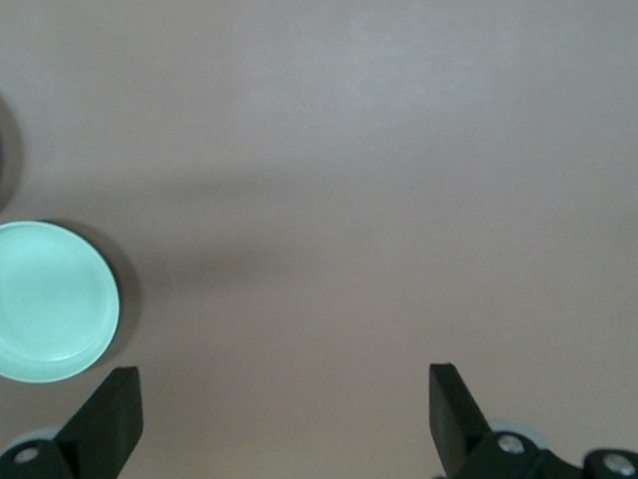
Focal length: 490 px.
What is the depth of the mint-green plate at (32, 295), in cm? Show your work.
True size ≈ 19.3 cm
Edge pixels: (32, 221), (32, 381)
Size in the image = 381 − 221 = 160 px
Depth = focal length × true size ÷ size in the image = 490 × 19.3 ÷ 160 = 59.1 cm
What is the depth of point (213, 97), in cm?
56.5
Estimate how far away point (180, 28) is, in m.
0.55
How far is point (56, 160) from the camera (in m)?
0.57
